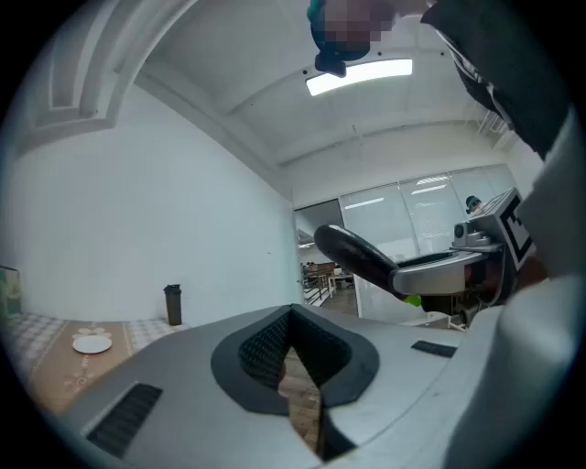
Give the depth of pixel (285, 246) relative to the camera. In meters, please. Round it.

1.86 m

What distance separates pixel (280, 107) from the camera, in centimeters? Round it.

172 cm

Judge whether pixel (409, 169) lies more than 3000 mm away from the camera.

no

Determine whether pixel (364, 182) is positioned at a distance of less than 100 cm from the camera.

no

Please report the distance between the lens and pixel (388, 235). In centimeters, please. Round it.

172 cm

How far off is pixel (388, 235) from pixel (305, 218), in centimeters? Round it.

144 cm

